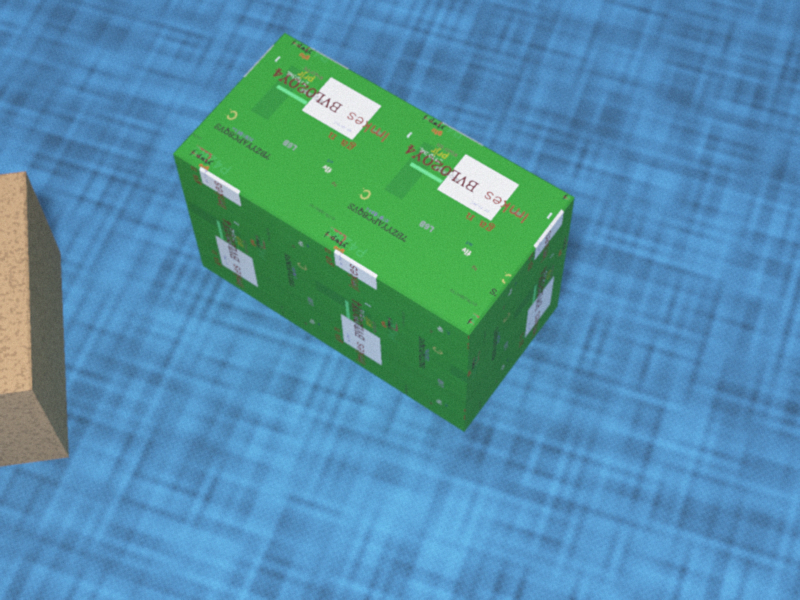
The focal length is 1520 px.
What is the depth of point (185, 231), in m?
0.582
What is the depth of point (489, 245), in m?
0.487
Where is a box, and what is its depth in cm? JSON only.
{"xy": [375, 227], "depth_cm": 49.1}
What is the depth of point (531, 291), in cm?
51.4
